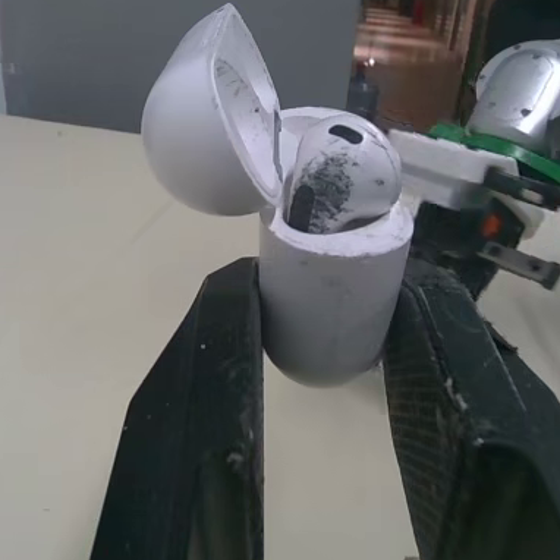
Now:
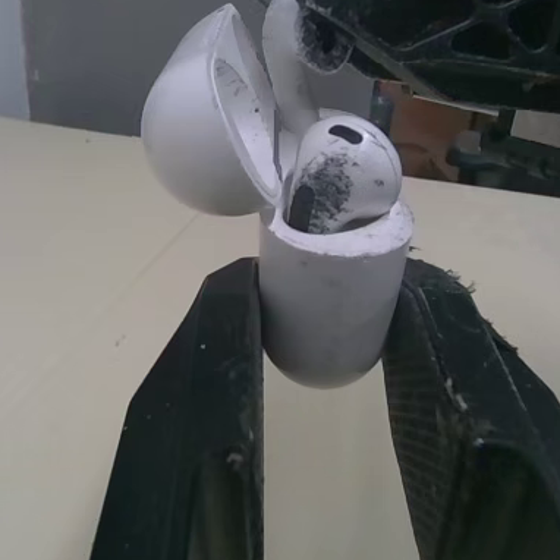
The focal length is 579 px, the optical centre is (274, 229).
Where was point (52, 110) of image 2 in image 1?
[29, 103]
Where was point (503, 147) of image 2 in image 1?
moved
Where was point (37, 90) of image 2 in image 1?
[12, 84]
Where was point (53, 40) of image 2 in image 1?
[28, 34]
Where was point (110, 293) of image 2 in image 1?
[79, 286]
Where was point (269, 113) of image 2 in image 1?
moved
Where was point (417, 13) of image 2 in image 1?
moved
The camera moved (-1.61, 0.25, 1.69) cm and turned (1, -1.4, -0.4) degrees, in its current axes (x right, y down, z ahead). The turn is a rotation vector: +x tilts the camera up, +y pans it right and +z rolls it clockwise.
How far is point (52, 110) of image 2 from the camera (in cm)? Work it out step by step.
Match in image 1: (29, 103)
Lens distortion: small
Corrected for the turn = (29, 103) rotated by (-1, 1.4, 0.4) degrees = (47, 113)
Shift in x = 47 - 52 = -5 px, too small to triangulate
Depth ≈ 85.3 cm
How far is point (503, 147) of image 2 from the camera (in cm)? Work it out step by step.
Match in image 1: it moved, so can't triangulate
Depth ≈ 12.6 cm
